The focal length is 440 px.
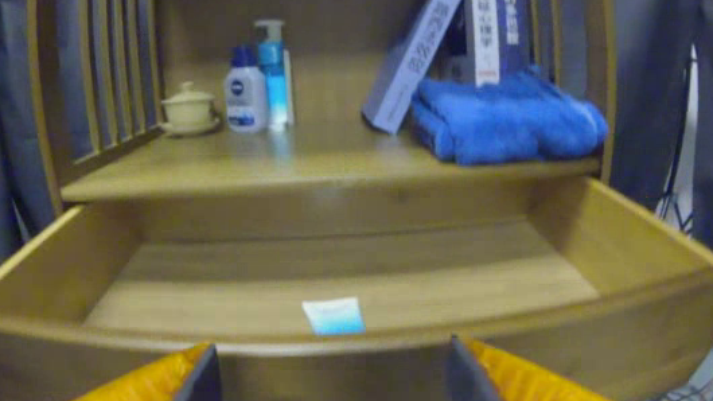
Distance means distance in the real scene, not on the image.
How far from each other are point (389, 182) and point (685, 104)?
1015 millimetres

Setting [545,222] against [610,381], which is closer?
[610,381]

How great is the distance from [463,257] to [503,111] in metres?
0.185

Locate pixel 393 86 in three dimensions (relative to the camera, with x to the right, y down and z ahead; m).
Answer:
(0.048, -0.164, 0.538)

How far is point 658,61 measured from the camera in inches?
32.64

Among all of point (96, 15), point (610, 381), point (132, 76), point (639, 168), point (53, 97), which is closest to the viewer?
point (610, 381)

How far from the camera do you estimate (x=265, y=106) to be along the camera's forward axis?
0.598 m

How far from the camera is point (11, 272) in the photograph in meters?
0.237

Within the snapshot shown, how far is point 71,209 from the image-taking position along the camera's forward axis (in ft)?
1.152

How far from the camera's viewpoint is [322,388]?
16.9 centimetres

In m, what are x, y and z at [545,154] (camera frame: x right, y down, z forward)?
(0.176, -0.048, 0.382)

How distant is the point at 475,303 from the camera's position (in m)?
0.384

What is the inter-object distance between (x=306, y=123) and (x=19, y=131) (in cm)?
54.0

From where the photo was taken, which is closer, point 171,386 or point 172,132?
point 171,386

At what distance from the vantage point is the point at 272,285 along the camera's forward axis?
419 millimetres

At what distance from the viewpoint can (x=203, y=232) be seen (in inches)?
19.57

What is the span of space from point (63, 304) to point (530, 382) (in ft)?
1.166

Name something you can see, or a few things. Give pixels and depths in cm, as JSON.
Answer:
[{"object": "wooden cabinet", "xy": [323, 18], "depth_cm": 63.6}, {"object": "small cup", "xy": [190, 108], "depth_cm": 57.3}, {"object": "folded blue towel", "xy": [509, 119], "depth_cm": 37.0}, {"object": "countertop", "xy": [269, 166], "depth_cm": 41.4}, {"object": "small flat packet", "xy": [332, 315], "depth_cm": 37.3}]
